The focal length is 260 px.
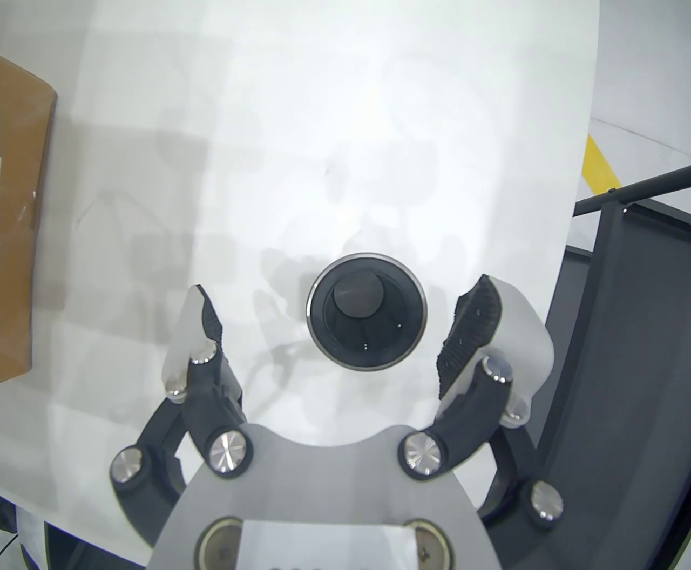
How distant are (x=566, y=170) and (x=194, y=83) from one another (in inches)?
22.72

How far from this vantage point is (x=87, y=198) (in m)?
0.386

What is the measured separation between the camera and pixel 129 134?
0.379 metres

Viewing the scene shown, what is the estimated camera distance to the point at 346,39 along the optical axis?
36.0 centimetres

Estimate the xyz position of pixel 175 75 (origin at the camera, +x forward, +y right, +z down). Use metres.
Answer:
(0.368, -0.244, -0.304)

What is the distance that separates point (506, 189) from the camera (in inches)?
14.58

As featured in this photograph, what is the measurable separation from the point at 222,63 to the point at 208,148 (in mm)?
128

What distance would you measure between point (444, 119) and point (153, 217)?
0.464m

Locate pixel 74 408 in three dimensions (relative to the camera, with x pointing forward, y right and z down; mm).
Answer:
(414, -455, 230)

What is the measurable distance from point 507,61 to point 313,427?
0.629 m

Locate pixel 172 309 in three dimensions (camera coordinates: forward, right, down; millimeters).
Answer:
(400, -257, 53)

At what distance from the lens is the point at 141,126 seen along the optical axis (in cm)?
37.7

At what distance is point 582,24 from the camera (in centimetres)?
34.6

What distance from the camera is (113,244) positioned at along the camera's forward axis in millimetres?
396

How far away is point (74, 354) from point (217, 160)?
1.322 ft

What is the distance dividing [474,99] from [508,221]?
0.614 ft

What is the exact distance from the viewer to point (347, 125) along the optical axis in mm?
369

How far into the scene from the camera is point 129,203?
39.3 centimetres
